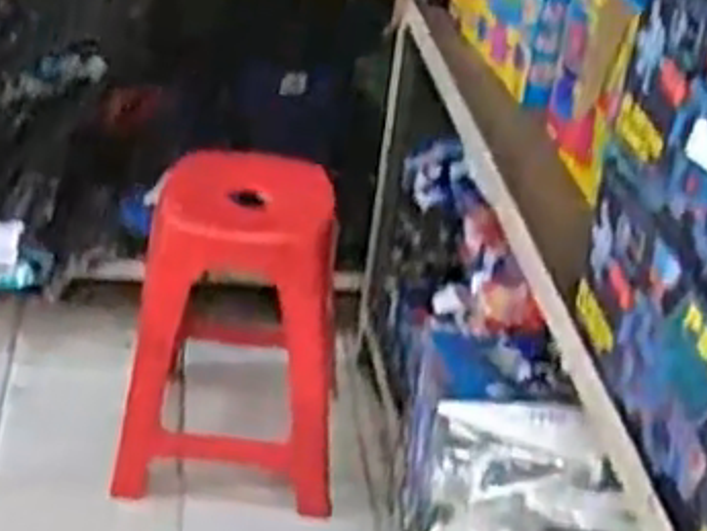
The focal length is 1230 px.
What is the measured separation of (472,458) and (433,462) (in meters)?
0.07

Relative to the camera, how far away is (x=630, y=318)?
101.6 centimetres

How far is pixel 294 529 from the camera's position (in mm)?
1813

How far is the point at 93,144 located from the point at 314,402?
808 mm

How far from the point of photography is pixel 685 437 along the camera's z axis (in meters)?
0.91

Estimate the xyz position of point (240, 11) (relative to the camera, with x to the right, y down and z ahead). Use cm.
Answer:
(-21.8, -49.2, 236.1)

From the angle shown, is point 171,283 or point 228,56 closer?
point 171,283

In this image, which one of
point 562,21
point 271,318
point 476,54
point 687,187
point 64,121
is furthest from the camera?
point 64,121

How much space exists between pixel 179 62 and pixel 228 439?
83.9 centimetres

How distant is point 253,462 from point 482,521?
0.50 m

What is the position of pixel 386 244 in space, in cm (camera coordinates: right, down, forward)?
(5.4, -3.4, 203.3)

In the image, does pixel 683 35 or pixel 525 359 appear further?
pixel 525 359

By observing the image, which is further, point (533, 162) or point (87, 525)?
point (87, 525)

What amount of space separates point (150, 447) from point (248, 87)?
0.85 meters

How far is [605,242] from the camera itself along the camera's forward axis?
1.07 metres

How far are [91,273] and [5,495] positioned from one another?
0.41 metres

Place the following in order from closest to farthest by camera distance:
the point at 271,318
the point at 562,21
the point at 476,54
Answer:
the point at 562,21
the point at 476,54
the point at 271,318

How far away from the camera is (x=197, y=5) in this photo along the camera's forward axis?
2.34 m

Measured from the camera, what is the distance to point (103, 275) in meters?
2.06

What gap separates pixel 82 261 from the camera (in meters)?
2.05

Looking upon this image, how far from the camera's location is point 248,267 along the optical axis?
1.74m

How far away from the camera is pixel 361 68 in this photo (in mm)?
2369

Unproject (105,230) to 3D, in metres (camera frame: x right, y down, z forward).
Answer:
(-0.425, -0.060, 2.093)
